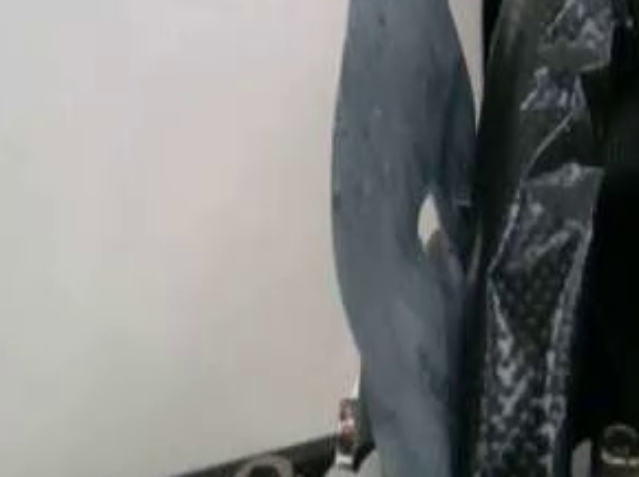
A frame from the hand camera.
How far from the spot at pixel (124, 272) is the spot at pixel (5, 93) in mm?

approximately 100 mm

Relative to the camera, is the spot at pixel (5, 93) nearer than the spot at pixel (124, 272)? (Y/N)

Y

How far does the camera sit from the spot at pixel (315, 221) in mm?

approximately 441 mm

